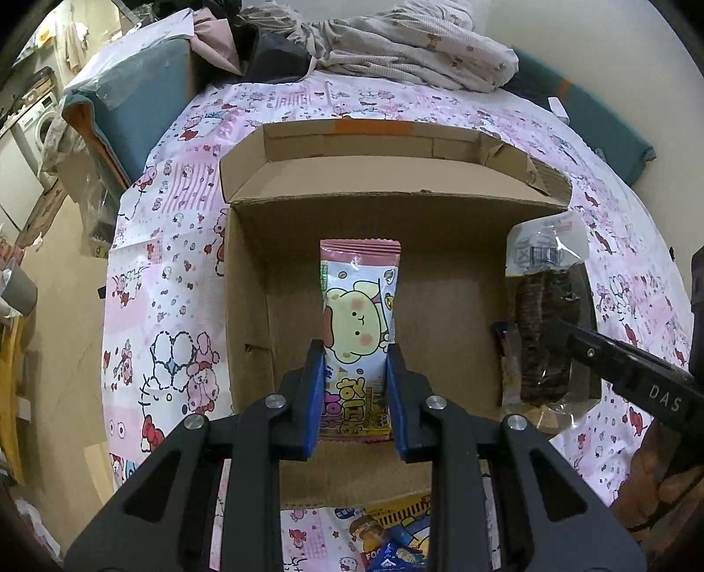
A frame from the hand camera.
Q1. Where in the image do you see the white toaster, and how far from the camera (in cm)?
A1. I don't see any white toaster in this image.

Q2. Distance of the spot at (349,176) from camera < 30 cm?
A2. Yes

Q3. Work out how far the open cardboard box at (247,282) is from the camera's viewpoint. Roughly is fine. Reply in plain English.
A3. The distance from the camera to the open cardboard box at (247,282) is 17 cm.

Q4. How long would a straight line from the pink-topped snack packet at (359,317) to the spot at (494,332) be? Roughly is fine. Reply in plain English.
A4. The direct distance between the pink-topped snack packet at (359,317) and the spot at (494,332) works out to 20 cm.

